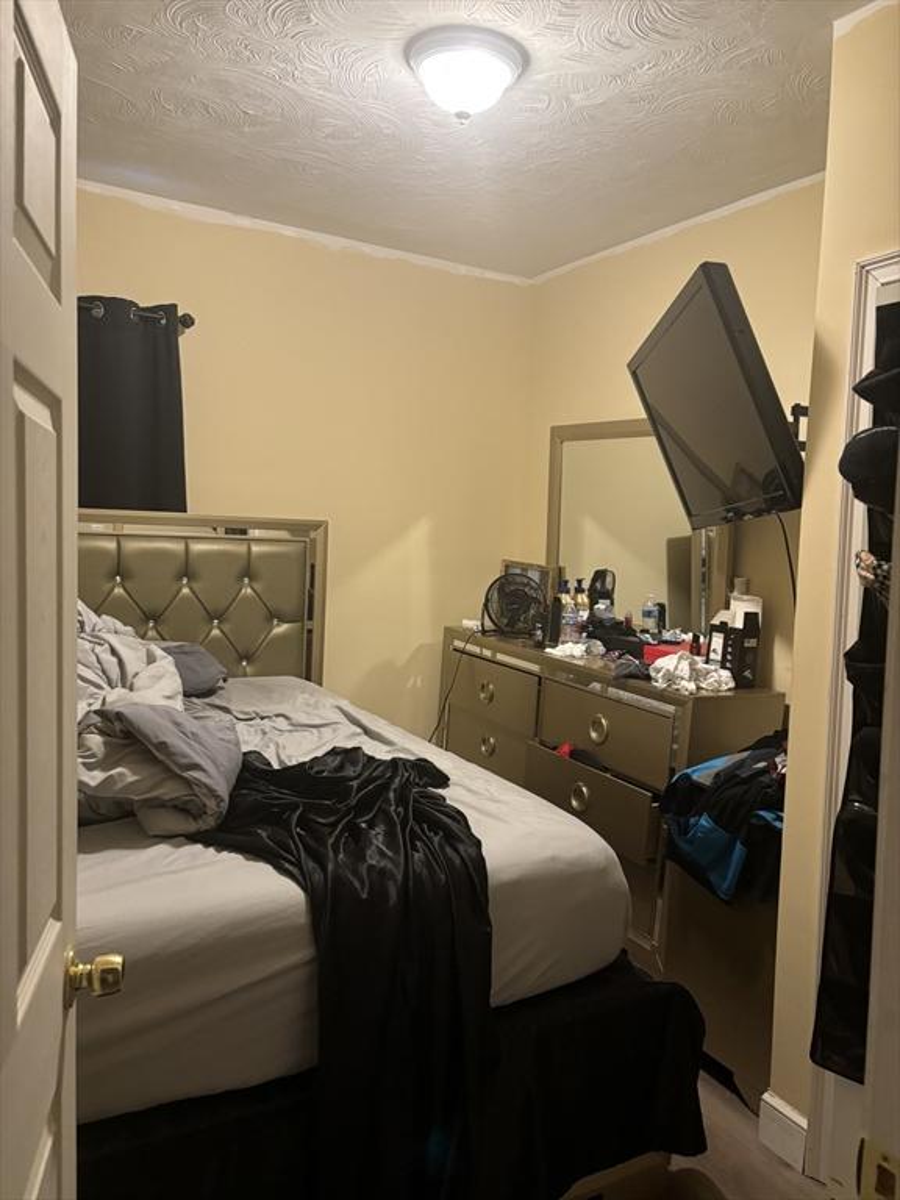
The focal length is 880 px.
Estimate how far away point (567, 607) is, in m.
3.56
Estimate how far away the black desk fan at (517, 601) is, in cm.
366.0
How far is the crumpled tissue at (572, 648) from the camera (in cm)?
323.8
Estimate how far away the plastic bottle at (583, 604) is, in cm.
362.5
